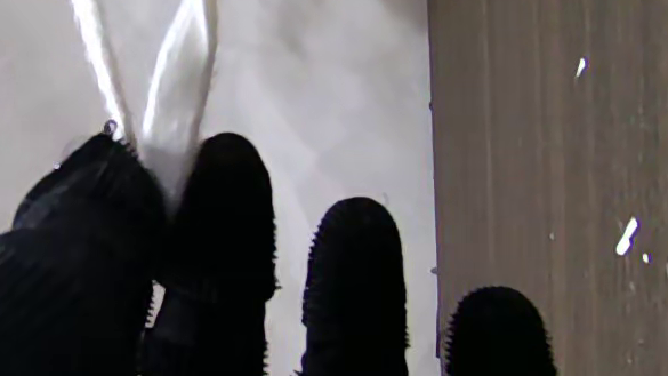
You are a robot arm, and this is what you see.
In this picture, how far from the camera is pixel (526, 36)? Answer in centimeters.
27.9 centimeters or so.

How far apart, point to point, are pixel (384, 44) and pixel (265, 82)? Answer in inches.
Close to 3.3 inches.

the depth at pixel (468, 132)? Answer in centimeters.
Maybe 34.6 centimeters.

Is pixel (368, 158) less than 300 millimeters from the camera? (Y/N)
N

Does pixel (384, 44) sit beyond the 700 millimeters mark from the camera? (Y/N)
N

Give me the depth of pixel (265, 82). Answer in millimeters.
433 millimeters.

